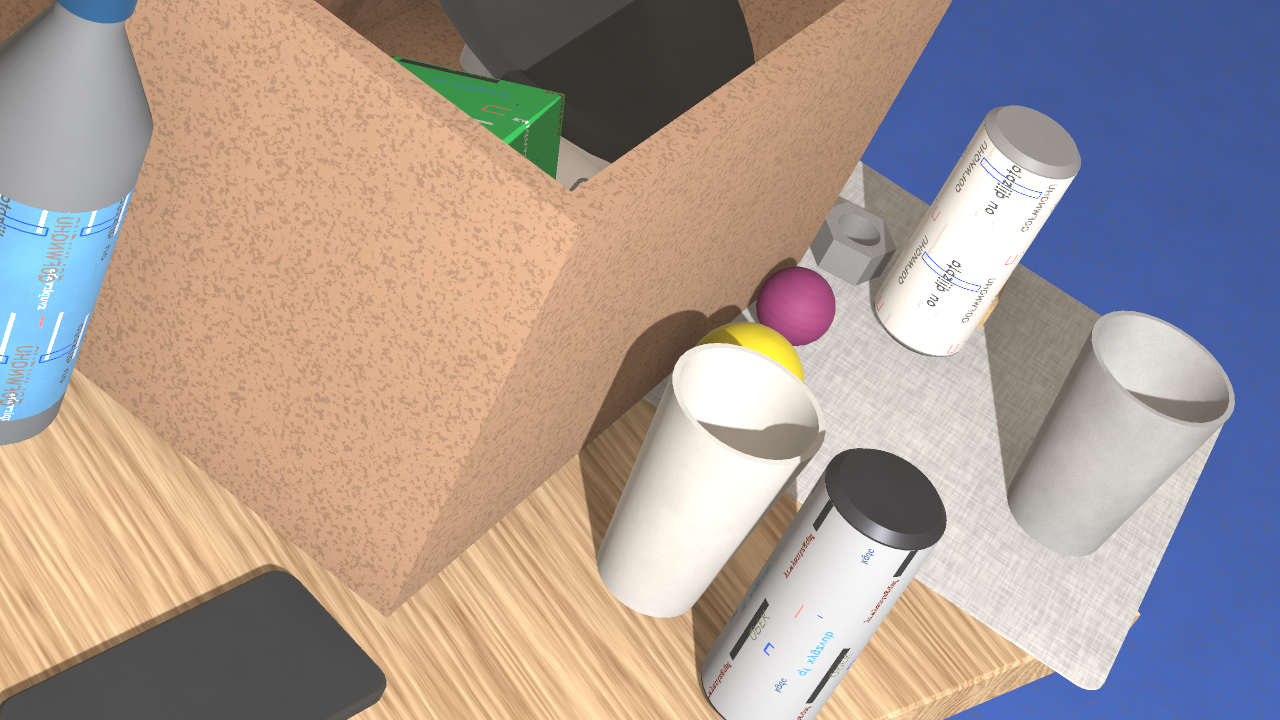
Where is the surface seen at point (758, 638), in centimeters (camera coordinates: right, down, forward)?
(4.9, 11.4, 100.0)

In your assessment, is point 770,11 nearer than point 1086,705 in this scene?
Yes

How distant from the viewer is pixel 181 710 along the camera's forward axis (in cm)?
91.6

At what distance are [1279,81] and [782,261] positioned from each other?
2.057 m

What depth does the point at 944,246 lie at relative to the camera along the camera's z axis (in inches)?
48.34

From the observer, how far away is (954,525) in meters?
1.182

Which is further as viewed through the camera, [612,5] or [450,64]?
[450,64]

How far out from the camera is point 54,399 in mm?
989

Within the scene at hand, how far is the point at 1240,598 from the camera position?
2.328 metres

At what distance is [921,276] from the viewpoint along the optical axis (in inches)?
48.92

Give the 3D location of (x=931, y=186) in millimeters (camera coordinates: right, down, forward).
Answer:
(314, -187, 2635)

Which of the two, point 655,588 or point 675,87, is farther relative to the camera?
point 675,87

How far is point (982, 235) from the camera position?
1.214 metres

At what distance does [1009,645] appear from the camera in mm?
1137

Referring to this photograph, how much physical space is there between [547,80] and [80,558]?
29.5cm

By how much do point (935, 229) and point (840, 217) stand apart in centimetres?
7.9

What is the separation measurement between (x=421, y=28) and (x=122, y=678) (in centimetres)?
49.2

